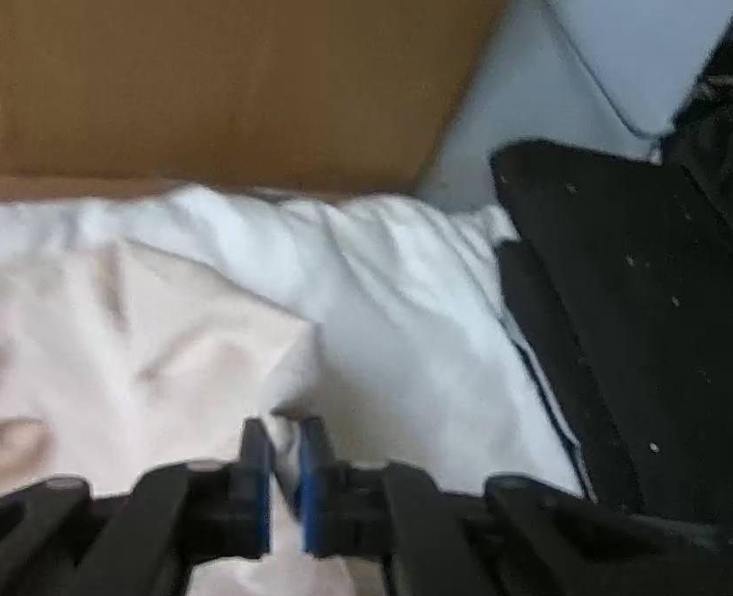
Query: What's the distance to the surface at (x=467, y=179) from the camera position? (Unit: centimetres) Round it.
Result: approximately 41 centimetres
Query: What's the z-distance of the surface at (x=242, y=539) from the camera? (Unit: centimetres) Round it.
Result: approximately 9 centimetres
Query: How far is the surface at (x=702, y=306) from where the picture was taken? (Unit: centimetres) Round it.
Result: approximately 34 centimetres
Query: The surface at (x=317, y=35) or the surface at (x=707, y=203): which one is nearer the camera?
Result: the surface at (x=317, y=35)
